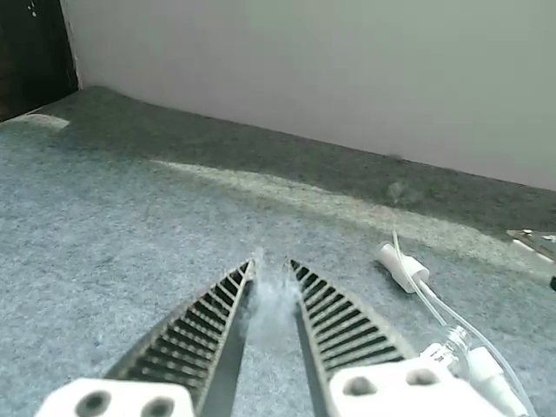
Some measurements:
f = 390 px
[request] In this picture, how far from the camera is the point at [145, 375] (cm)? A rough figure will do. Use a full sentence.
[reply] Along the camera's viewing axis, the point at [145, 375] is 8cm out.
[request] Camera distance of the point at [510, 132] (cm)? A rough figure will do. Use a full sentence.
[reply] The point at [510, 132] has a depth from the camera of 41cm.
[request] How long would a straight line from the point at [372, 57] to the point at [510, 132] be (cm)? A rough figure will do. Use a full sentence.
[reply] The distance of the point at [372, 57] from the point at [510, 132] is about 16cm.
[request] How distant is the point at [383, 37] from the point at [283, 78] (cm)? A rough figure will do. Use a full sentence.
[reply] Measured point to point, the point at [283, 78] and the point at [383, 37] are 12cm apart.
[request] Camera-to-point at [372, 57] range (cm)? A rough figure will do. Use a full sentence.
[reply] The camera is separated from the point at [372, 57] by 41cm.
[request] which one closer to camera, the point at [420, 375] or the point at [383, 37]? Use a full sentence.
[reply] Of the point at [420, 375] and the point at [383, 37], nearest the camera position is the point at [420, 375].
